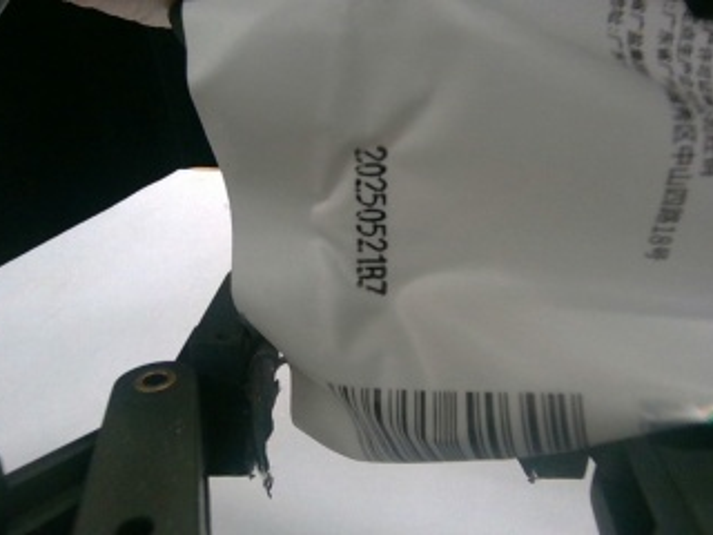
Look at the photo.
Less than 20 centimetres from the camera: is that where point (25, 315) is? Return a boolean. False
What is the distance between the camera and point (431, 286), in cm? ~7.0 centimetres.
Estimate depth: point (411, 304). I need it in cm. ~7.0 centimetres.
Point (304, 248) is how far from point (413, 433), in cm? ~3.1 centimetres.
For my depth test, please say which of point (304, 248) and point (70, 431) is the farther object. Point (70, 431).
